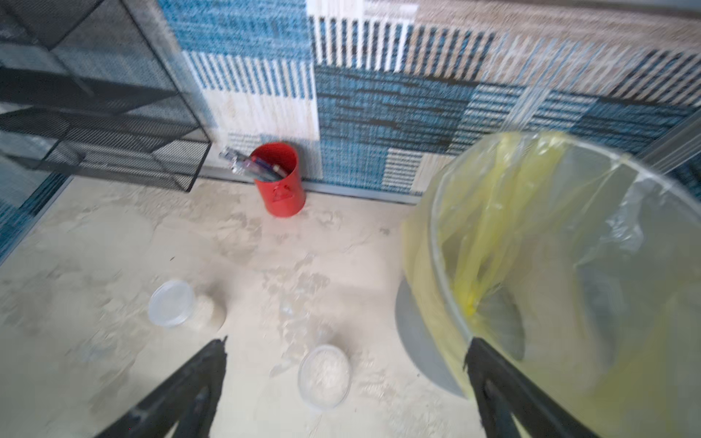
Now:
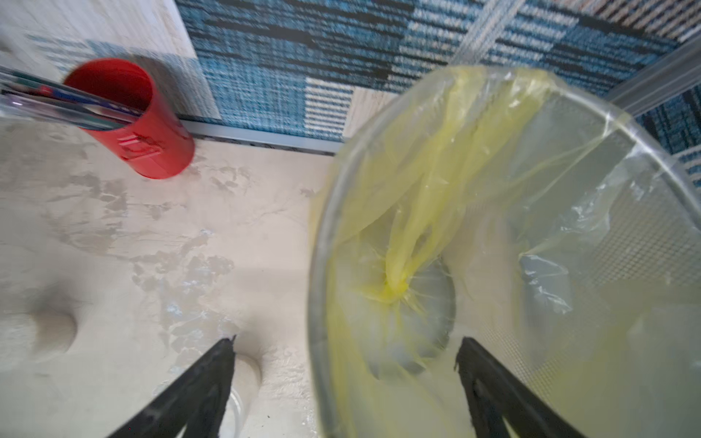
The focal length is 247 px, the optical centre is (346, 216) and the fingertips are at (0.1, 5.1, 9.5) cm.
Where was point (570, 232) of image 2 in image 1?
[609, 241]
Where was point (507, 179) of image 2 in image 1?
[551, 205]
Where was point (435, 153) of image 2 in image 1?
[491, 184]
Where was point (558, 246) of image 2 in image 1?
[603, 254]
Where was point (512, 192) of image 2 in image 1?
[557, 217]
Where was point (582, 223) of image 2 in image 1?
[617, 233]
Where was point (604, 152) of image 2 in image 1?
[618, 180]
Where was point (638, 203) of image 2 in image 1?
[656, 213]
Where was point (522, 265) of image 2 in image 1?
[577, 275]
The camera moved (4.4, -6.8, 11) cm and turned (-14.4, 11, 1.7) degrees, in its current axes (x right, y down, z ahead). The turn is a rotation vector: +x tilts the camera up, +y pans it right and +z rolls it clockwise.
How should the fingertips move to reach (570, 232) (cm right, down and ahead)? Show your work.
Match in image 1: (609, 241)
Lens distortion: small
Corrected for the turn = (609, 241) rotated by (14.4, -11, -1.7) degrees = (526, 173)
Disparity in y = 173 - 232 = -59 px
Pixels from centre = 173 - 216 = -43 px
Depth = (focal length * move down - pixels from centre * move ahead) / disparity = (247 * (-6.8) - (-43) * 11) / (-59) = (-1679.6 - (-473)) / (-59) = -1206.6 / (-59) = 20.5 cm
Right of the camera = (x - centre x) * depth / focal length = (570 - 346) * 20.5 / 247 = 18.6 cm
Down from the camera = (y - centre y) * depth / focal length = (232 - 216) * 20.5 / 247 = 1.3 cm
Offset = (right, down, depth) - fingertips = (18.6, 1.3, 20.5) - (0.1, 5.1, 9.5) = (18.5, -3.8, 11.0) cm
Between the fingers? no
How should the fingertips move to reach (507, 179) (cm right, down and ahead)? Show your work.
Match in image 1: (551, 205)
Lens distortion: small
Corrected for the turn = (551, 205) rotated by (14.4, -11, -1.7) degrees = (487, 141)
Disparity in y = 141 - 179 = -38 px
Pixels from centre = 141 - 216 = -75 px
Depth = (focal length * move down - pixels from centre * move ahead) / disparity = (247 * (-6.8) - (-75) * 11) / (-38) = (-1679.6 - (-825)) / (-38) = -854.6 / (-38) = 22.5 cm
Right of the camera ~ 14.7 cm
Down from the camera ~ -3.2 cm
Offset = (right, down, depth) - fingertips = (14.7, -3.2, 22.5) - (0.1, 5.1, 9.5) = (14.6, -8.3, 13.0) cm
Between the fingers? no
